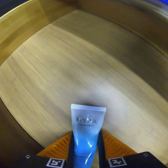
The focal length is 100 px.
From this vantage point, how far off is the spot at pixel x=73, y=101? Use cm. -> about 15.0 cm
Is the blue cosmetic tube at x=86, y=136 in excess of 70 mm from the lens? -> yes
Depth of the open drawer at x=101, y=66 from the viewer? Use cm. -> about 16.6 cm
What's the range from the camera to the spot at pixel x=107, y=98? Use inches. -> about 5.9 in
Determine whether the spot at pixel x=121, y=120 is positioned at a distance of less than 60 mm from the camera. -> no
